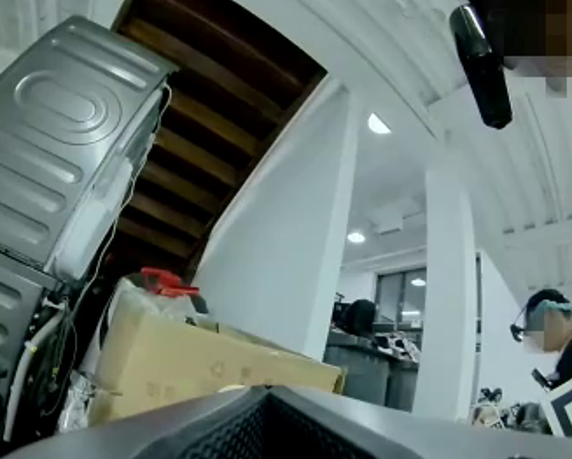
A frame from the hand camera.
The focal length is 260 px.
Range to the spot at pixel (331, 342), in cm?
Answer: 109.0 cm
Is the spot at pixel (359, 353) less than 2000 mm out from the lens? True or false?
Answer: true
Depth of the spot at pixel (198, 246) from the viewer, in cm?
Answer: 222.6 cm
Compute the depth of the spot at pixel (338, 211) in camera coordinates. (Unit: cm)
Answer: 114.2 cm
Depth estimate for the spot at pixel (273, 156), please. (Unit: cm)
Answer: 218.4 cm
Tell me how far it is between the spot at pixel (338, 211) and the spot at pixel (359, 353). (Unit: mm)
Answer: 664 mm
